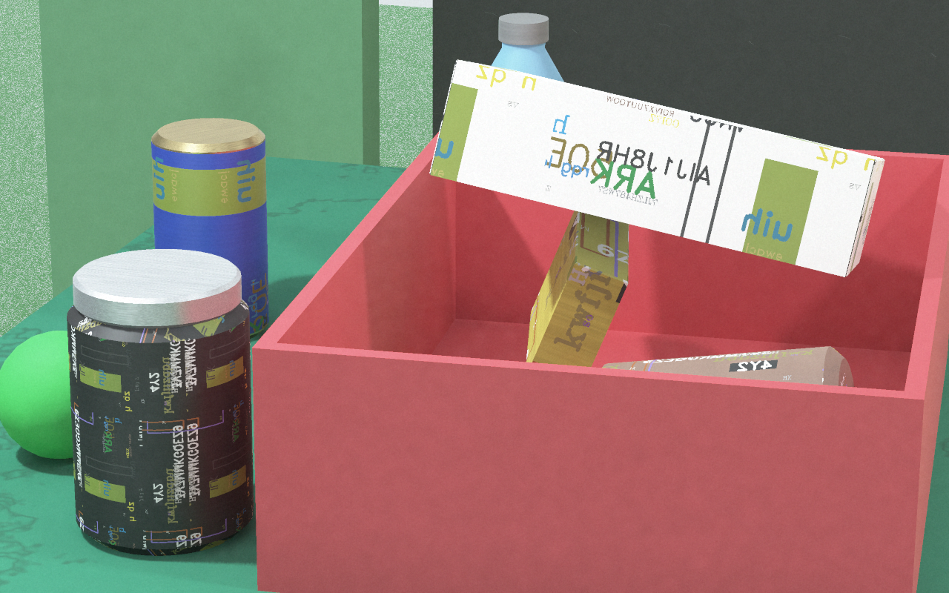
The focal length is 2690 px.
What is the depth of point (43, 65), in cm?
354.8
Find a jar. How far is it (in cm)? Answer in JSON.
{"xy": [161, 401], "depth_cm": 125.7}
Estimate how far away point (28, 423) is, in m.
1.37
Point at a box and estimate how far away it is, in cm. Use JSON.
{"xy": [657, 167], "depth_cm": 131.7}
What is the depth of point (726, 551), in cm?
119.6
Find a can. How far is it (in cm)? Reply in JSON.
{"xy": [215, 199], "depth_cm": 154.1}
